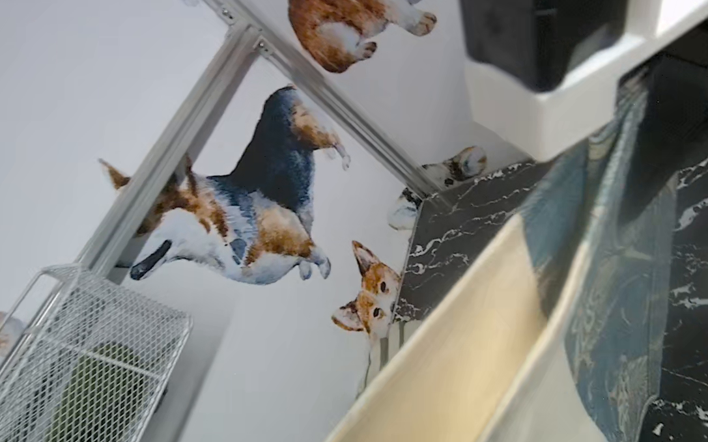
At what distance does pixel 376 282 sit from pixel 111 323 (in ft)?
1.440

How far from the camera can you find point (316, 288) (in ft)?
2.356

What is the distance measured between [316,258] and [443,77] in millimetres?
343

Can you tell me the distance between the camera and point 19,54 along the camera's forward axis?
1.854ft

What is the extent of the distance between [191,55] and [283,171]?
0.192 metres

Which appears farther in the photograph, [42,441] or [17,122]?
[17,122]

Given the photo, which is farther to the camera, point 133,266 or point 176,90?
point 176,90

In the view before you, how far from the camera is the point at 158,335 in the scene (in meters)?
0.454

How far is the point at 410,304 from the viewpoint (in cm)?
74.3

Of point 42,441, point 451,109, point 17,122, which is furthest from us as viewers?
point 451,109

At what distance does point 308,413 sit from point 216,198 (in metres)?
0.316

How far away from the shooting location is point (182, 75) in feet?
2.199

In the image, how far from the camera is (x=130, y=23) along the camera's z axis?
644 millimetres

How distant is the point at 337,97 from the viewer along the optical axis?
803mm

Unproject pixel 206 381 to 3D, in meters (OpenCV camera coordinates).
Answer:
(-0.175, 0.189, 0.591)

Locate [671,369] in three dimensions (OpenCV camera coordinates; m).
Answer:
(0.316, 0.139, 0.378)

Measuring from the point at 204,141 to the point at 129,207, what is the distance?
0.145 m

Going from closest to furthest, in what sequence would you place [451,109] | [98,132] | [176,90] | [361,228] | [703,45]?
[703,45] → [98,132] → [176,90] → [451,109] → [361,228]

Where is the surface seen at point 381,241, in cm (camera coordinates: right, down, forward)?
(5.8, 3.7, 82.5)

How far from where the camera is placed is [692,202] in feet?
1.453

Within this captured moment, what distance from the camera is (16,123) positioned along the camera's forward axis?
549mm

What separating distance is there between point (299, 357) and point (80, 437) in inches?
11.83

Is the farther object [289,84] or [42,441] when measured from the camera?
[289,84]
